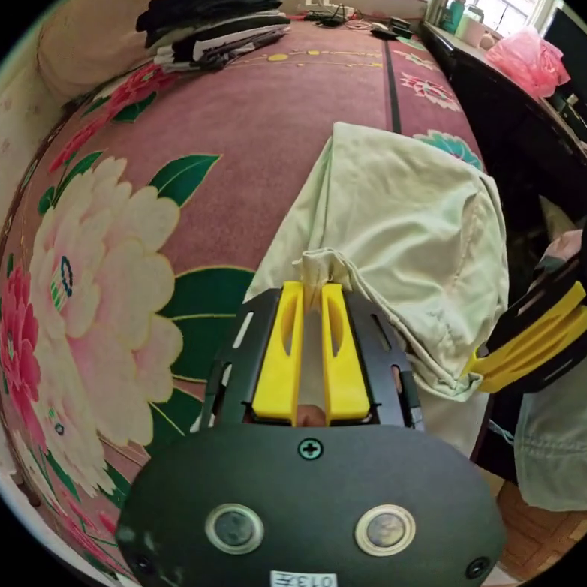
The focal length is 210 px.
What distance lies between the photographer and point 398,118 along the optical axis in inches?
9.27

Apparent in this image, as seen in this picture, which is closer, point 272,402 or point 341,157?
point 272,402

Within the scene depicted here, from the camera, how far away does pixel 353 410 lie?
6.0 cm

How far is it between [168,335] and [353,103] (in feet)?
1.36

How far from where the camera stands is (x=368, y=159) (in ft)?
0.62

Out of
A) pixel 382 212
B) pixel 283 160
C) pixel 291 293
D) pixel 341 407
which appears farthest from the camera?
pixel 283 160

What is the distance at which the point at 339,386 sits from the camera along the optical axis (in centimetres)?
6.8

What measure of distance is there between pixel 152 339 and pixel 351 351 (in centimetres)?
22.0

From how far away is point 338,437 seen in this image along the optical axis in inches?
1.92

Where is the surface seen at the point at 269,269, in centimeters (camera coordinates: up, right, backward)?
(2.0, -2.1, -17.6)

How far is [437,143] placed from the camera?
225mm

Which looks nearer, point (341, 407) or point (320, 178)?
point (341, 407)

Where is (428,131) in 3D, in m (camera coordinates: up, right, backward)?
(0.259, 0.209, -0.231)

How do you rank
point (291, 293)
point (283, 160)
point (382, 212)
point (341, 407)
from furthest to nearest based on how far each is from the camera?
point (283, 160) → point (382, 212) → point (291, 293) → point (341, 407)

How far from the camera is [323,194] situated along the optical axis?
0.18 m

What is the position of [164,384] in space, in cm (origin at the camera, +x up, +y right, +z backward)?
(-9.7, -14.1, -19.4)

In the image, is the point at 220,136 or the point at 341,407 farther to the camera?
the point at 220,136

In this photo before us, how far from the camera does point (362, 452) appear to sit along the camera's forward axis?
0.146ft

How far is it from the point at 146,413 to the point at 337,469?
253 mm

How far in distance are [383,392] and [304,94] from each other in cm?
41.2

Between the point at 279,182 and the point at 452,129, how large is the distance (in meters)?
0.34

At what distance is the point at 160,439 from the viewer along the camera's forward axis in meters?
0.18
